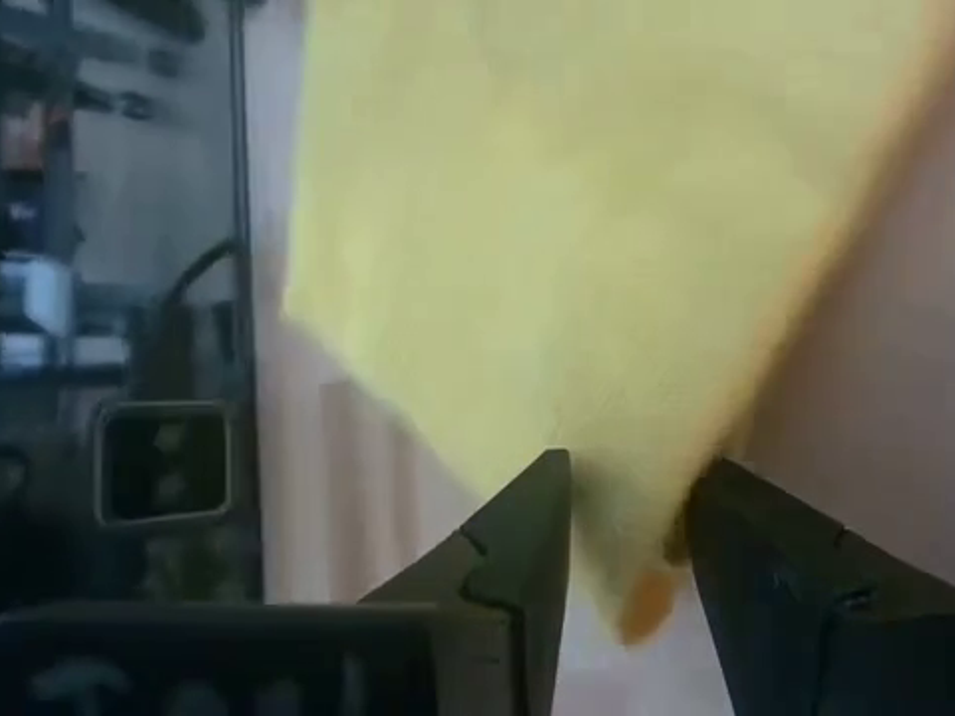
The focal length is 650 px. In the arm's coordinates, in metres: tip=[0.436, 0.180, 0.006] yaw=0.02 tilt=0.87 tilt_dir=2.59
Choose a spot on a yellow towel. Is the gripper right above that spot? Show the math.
Yellow towel: at (591, 166)
Where the gripper would land: (628, 470)
Gap right in the picture ≈ -0.005 m
Gap up in the picture ≈ 0.052 m
Picture right, in the arm's axes = (cos(yaw), sin(yaw)) = (cos(0.02), sin(0.02)) = (1.000, 0.020)
Picture up, in the arm's axes = (-sin(yaw), cos(yaw)) = (-0.020, 1.000)
Move = gap right × picture right + gap up × picture up = -0.005 × (1.000, 0.020) + 0.052 × (-0.020, 1.000) = (-0.006, 0.052) m
Goal = tip + move = (0.436, 0.180) + (-0.006, 0.052) = (0.430, 0.232) m
Length of the move = √((-0.006)² + 0.052²) = 0.052 m
Lined up (within 0.02 m)? 0.052 ≥ 0.02, so no
